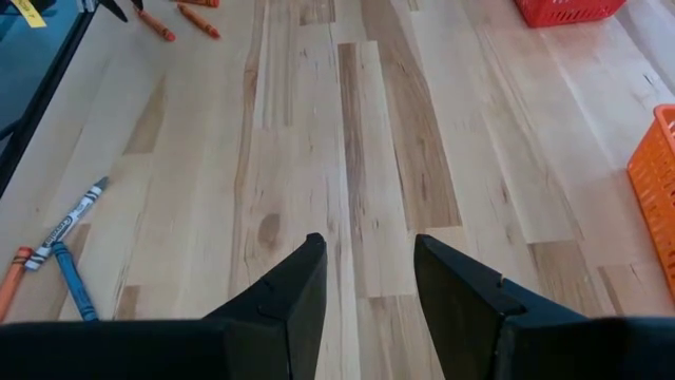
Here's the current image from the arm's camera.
**Two claims: the blue crayon at [64, 257] is to the left of the orange crayon at [203, 24], or the blue crayon at [64, 257] is to the right of the orange crayon at [203, 24], from the camera's view. Which direction appears in the false claim: right or left?**
Right.

**To slide the blue crayon at [64, 257] horizontally in the image until it touches the orange crayon at [203, 24], which way does the blue crayon at [64, 257] move, left or right?**
Right.

**After exchanging the positions of the blue crayon at [64, 257] and the orange crayon at [203, 24], would the camera see the orange crayon at [203, 24] as the nearer of the two?**
Yes.

**Does `assert z(the orange crayon at [203, 24]) >= z(the blue crayon at [64, 257])` pass, with z the distance along the camera's optical axis?**
Yes.

**If a printer prints this photo starting from its top edge, which of the orange crayon at [203, 24] or the blue crayon at [64, 257] gets printed first?**
The orange crayon.

